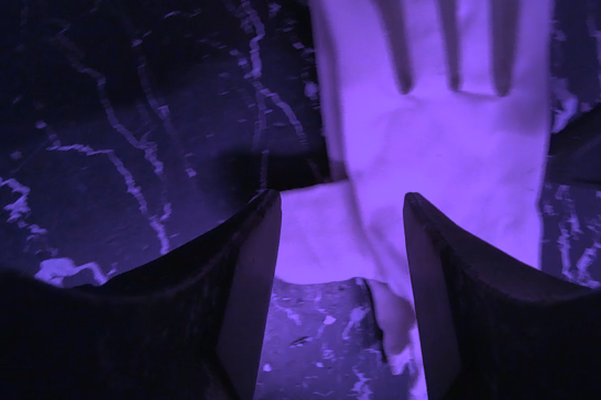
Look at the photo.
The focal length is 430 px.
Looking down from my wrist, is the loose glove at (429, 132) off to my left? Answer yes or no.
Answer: no
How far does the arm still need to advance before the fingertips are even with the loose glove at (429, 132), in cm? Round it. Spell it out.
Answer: seven centimetres
